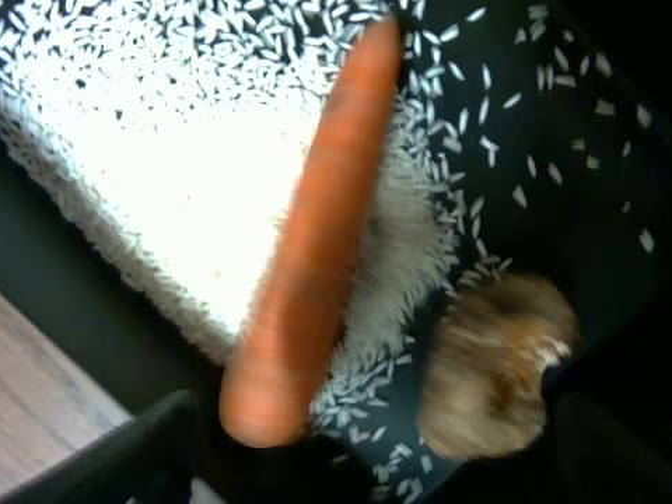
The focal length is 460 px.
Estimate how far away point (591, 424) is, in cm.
8.0
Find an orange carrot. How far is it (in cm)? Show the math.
Position in the image: (276, 368)
Edge pixels: (248, 444), (398, 48)
Size in pixels = sqrt((398 - 248)^2 + (444 - 48)^2) = 423 px
Actual size ≈ 13.1 cm
Distance = focal length * actual size / size in pixels = 460 * 13.1 / 423 = 14.2 cm
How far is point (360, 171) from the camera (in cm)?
13.8
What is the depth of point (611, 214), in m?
0.156
